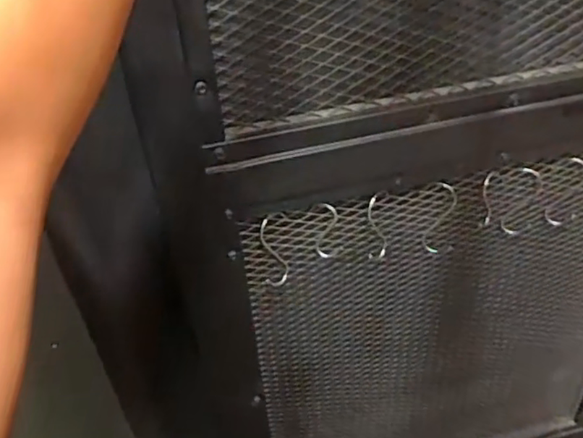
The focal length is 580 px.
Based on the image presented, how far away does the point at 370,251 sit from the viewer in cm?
84.8

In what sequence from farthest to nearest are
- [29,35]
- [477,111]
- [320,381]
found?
1. [320,381]
2. [477,111]
3. [29,35]

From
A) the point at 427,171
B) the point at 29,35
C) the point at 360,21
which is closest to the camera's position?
the point at 29,35

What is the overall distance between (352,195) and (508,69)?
0.248m

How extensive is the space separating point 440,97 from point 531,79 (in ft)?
0.419

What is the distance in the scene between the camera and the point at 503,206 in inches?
34.09

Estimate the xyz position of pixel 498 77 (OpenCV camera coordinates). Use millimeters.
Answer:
(258, -177, 717)

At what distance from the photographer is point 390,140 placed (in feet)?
2.342

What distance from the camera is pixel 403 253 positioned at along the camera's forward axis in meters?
0.884

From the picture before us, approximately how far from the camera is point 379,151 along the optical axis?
721 mm

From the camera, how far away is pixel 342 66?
2.135 ft

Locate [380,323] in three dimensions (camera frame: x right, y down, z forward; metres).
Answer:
(0.153, 0.179, 0.988)

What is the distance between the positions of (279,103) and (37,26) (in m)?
0.460

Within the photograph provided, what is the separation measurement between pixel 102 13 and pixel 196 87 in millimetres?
373

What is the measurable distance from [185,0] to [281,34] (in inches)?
4.51

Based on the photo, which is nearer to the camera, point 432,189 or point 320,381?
point 432,189

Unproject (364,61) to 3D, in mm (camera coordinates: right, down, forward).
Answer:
(83, -179, 656)

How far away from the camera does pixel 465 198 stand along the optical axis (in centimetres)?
82.4

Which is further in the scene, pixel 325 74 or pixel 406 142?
pixel 406 142

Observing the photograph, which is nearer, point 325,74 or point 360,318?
point 325,74

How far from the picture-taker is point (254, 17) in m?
0.592

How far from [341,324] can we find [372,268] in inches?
5.08

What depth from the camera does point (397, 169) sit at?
2.462ft
